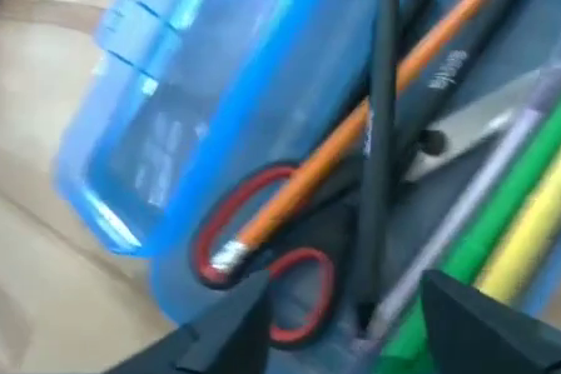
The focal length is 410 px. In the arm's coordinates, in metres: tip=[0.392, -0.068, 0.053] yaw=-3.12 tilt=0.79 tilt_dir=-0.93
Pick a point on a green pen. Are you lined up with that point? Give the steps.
Green pen: at (403, 362)
Spot straight below the gripper: (414, 303)
Gap right in the picture ≈ -0.003 m
Gap up in the picture ≈ -0.021 m
Picture right, in the arm's axes = (cos(yaw), sin(yaw)) = (cos(-3.12), sin(-3.12)) = (-1.000, -0.022)
Picture up, in the arm's axes = (-sin(yaw), cos(yaw)) = (0.022, -1.000)
Move = gap right × picture right + gap up × picture up = -0.003 × (-1.000, -0.022) + (-0.021) × (0.022, -1.000) = (0.003, 0.021) m
Goal = tip + move = (0.392, -0.068) + (0.003, 0.021) = (0.395, -0.047) m
Distance to move = √(0.003² + 0.021²) = 0.021 m
Lined up (within 0.02 m)? 0.021 ≥ 0.02, so no
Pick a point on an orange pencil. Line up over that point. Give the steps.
Orange pencil: at (309, 175)
Spot straight below the gripper: (414, 303)
Gap right in the picture ≈ -0.033 m
Gap up in the picture ≈ 0.050 m
Picture right, in the arm's axes = (cos(yaw), sin(yaw)) = (cos(-3.12), sin(-3.12)) = (-1.000, -0.022)
Picture up, in the arm's axes = (-sin(yaw), cos(yaw)) = (0.022, -1.000)
Move = gap right × picture right + gap up × picture up = -0.033 × (-1.000, -0.022) + 0.050 × (0.022, -1.000) = (0.034, -0.049) m
Goal = tip + move = (0.392, -0.068) + (0.034, -0.049) = (0.426, -0.117) m
Distance to move = √(0.034² + (-0.049)²) = 0.060 m
Already lined up (within 0.02 m)? 0.060 ≥ 0.02, so no
